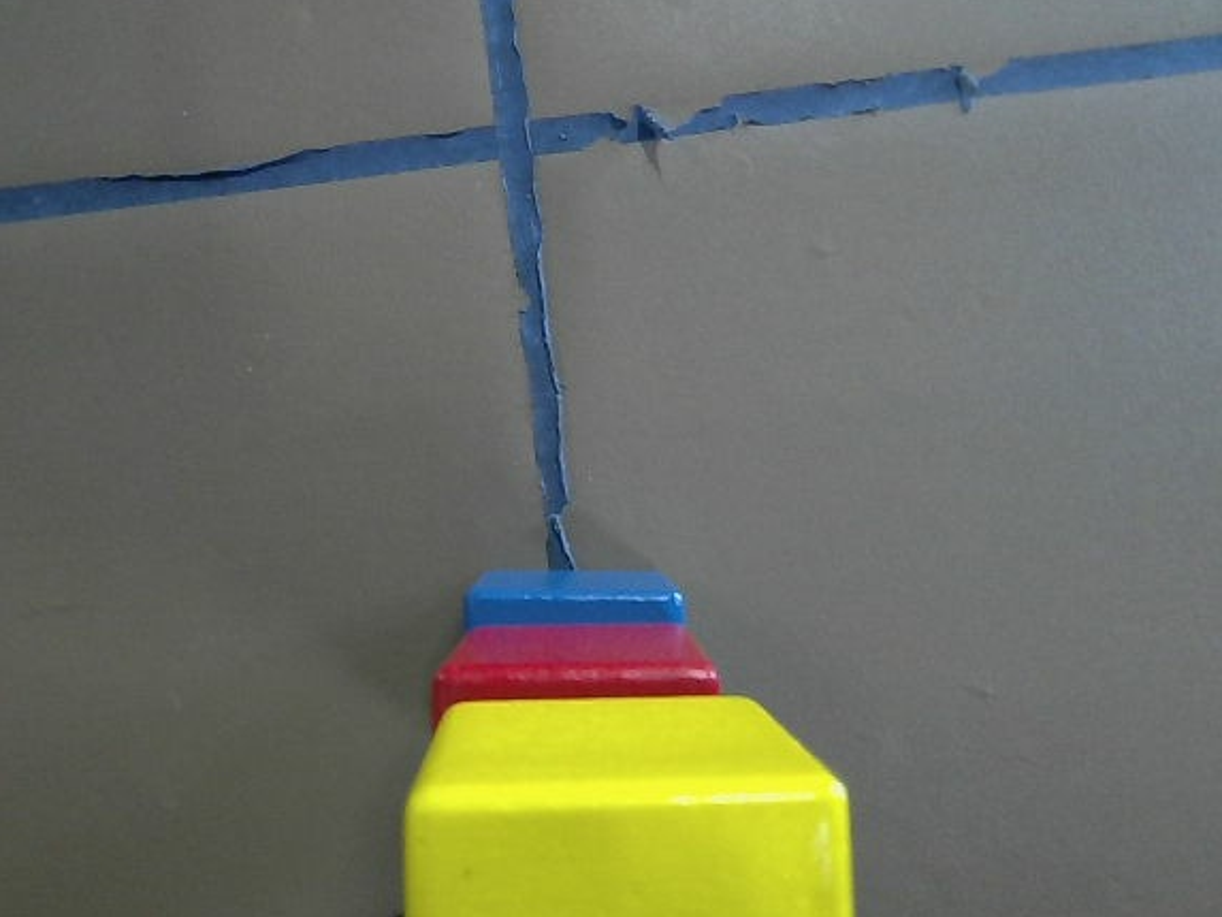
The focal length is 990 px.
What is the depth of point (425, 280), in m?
0.274
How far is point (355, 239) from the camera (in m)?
0.274
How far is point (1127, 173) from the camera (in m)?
0.271
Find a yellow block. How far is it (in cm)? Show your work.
Position in the image: (642, 819)
Edge pixels: (406, 818), (847, 818)
Size in the image = 847 - 406 = 441 px
Actual size ≈ 5.6 cm
Distance from the camera = focal length * actual size / size in the image = 990 * 5.6 / 441 = 12.6 cm
